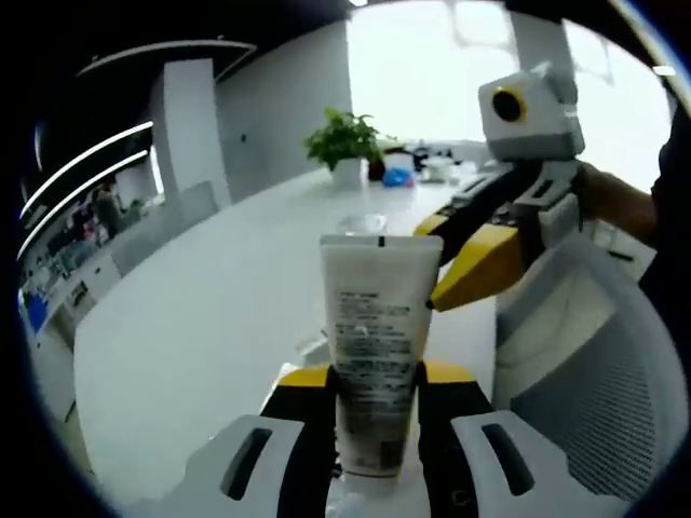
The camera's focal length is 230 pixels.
Checking the white tube at pixel (377, 356) against the potted plant at pixel (343, 140), the one with less depth is the white tube.
The camera sees the white tabletop at pixel (205, 313) at a depth of 34.4cm.
Comparing pixel (190, 377) and pixel (526, 259), the smaller distance from the camera belongs to pixel (526, 259).
Measured from the camera, pixel (487, 261) is 8.7cm away.
